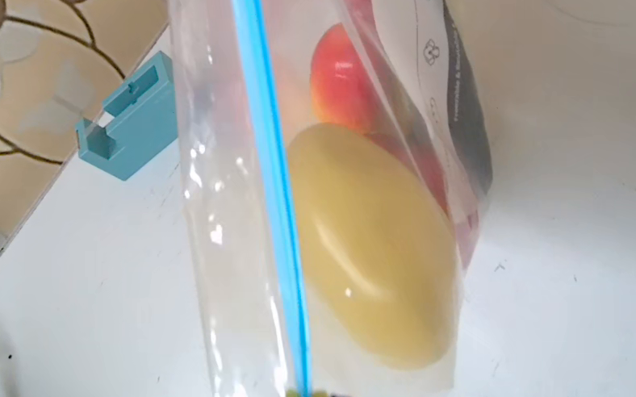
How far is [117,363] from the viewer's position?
0.469m

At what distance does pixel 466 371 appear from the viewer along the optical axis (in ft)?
1.109

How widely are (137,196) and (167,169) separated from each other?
40 mm

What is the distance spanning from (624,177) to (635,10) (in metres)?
0.111

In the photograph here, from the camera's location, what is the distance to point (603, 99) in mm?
345

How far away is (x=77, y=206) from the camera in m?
0.563

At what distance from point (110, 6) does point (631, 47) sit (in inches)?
21.10

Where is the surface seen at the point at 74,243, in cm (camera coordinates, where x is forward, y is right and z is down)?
(54.7, -24.4, 3.9)

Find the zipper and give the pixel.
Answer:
(245, 35)

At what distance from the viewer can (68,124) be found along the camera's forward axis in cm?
65.6

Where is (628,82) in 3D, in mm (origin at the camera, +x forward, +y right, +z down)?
(340, 195, -70)

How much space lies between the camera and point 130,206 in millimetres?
525

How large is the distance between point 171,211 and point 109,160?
0.079m

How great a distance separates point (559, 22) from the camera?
0.374 meters

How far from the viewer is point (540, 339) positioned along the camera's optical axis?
32.4 centimetres
